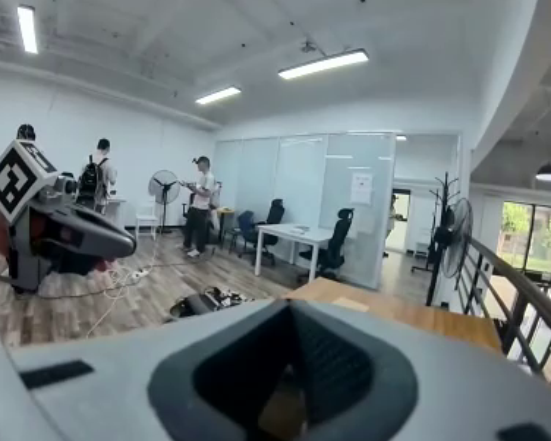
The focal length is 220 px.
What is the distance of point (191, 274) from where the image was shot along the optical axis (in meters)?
3.03

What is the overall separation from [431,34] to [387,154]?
1785mm

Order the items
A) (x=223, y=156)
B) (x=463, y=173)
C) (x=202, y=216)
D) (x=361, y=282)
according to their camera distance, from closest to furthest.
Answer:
(x=463, y=173) → (x=361, y=282) → (x=202, y=216) → (x=223, y=156)

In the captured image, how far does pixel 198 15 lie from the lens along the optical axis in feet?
8.08

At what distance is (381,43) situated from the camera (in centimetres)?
231.0

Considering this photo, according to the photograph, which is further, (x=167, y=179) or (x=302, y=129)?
(x=167, y=179)

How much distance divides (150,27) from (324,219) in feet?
14.80

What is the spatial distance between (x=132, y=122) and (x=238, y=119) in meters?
2.45

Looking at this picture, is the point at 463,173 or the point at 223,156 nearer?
the point at 463,173

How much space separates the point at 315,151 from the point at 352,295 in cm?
300.3

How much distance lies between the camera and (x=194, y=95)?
4.87 meters

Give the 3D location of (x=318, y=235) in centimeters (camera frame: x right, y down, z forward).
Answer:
(60.2, 21.3, 308.0)

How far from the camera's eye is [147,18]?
2495 mm

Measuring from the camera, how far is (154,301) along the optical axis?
219.4 centimetres

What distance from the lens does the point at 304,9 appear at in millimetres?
2155

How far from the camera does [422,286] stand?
3220 mm

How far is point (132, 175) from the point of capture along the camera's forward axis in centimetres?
447.0

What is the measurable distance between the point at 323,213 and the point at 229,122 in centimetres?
339.2

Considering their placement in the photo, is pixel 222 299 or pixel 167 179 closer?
pixel 222 299

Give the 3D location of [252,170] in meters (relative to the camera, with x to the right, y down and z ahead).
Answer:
(-0.496, -1.057, 4.648)

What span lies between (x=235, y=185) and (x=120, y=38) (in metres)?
3.92

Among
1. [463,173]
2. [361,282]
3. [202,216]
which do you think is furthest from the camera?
[202,216]

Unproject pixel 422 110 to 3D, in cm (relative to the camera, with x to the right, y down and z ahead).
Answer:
(207.2, -151.7, 249.5)
